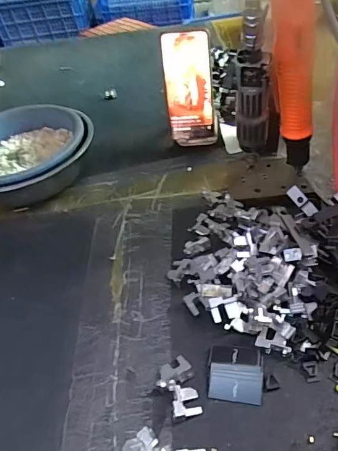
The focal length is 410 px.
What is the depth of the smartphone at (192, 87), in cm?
64.7
